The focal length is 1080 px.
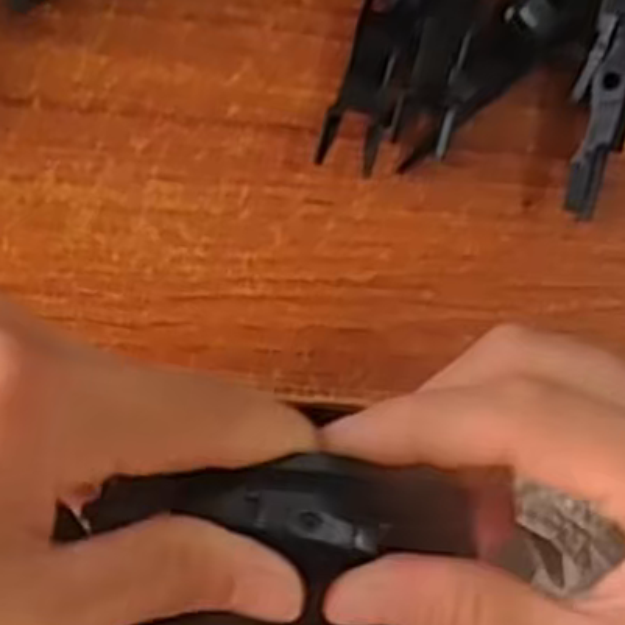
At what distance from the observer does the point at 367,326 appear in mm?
260

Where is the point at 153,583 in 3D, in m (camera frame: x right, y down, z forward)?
(-0.028, 0.048, 0.190)

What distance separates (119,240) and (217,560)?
9.1 cm

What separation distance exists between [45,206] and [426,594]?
127 millimetres

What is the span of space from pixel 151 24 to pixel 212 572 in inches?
5.27

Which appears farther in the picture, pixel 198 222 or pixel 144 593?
pixel 198 222

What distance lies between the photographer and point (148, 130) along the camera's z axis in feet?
0.853

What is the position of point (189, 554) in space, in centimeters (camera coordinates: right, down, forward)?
(-2.2, 4.4, 19.4)

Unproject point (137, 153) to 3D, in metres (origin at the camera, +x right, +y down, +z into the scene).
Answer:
(-0.041, -0.037, 0.259)

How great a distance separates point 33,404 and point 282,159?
0.114 metres

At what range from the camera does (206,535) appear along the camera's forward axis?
0.644 ft

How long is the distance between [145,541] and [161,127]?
0.109 m

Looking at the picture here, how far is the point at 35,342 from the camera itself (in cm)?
16.9

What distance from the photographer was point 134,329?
25.6 centimetres

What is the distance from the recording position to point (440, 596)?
201 millimetres

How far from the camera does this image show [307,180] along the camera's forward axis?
262mm

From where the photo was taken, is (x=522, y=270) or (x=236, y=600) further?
(x=522, y=270)

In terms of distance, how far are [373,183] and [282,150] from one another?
0.075 feet

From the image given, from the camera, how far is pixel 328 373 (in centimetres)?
25.9

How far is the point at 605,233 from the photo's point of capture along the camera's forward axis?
0.267m

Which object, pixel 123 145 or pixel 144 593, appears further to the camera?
pixel 123 145
